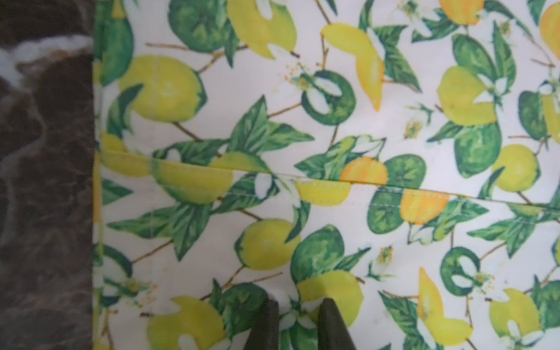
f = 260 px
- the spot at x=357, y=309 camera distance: 3.7 inches.
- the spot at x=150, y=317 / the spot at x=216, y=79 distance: 3.1 inches.
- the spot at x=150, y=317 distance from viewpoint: 3.6 inches.
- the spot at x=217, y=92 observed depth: 3.3 inches.
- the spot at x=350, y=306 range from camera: 3.7 inches.
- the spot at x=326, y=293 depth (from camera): 3.7 inches.
